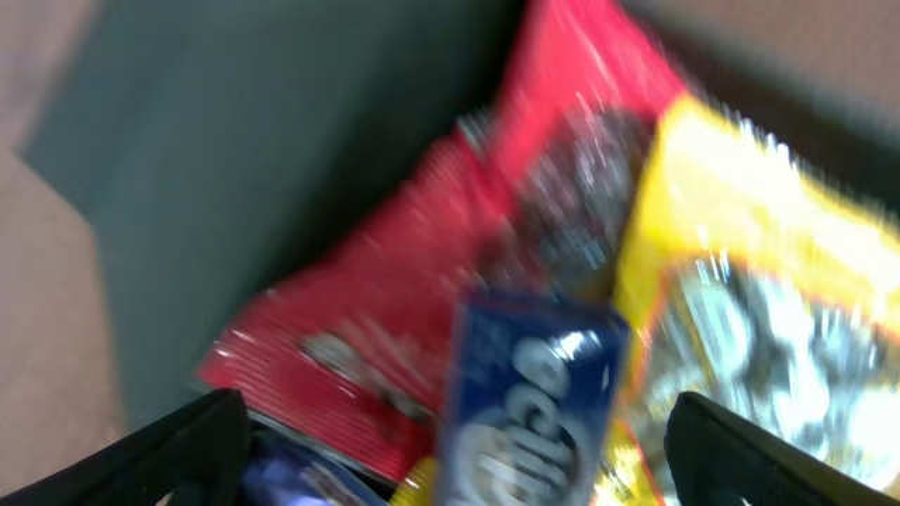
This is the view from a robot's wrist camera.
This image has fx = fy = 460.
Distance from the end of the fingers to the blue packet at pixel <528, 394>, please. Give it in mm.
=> 21 millimeters
